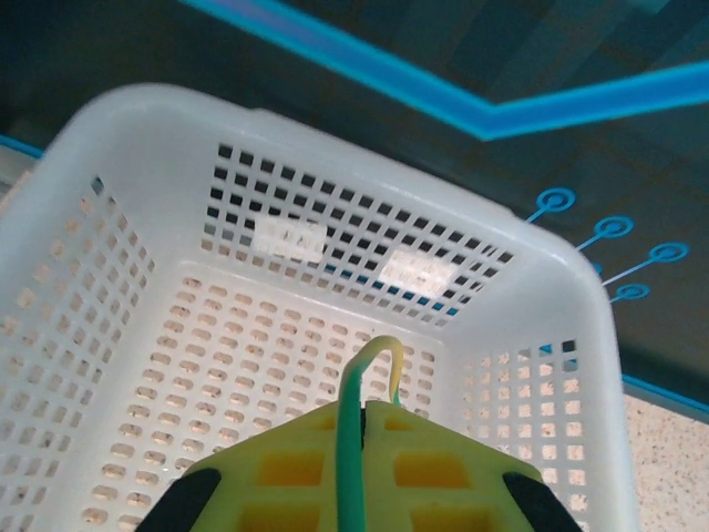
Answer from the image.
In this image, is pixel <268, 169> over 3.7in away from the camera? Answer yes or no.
Yes
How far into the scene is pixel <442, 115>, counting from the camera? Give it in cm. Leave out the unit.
19.0
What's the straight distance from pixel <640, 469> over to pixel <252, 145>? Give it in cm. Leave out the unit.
35.2
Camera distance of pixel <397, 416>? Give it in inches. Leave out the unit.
3.2
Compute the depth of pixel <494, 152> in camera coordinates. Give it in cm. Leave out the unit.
20.1
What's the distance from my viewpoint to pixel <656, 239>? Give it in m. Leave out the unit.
0.225
